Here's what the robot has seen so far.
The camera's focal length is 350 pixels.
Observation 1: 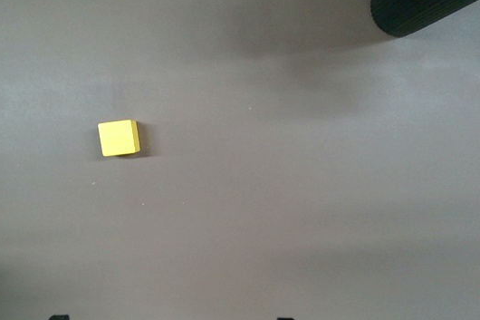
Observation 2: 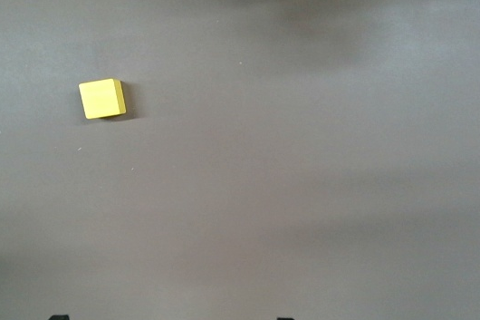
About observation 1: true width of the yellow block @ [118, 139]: 58 mm
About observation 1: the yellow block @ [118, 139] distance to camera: 527 mm
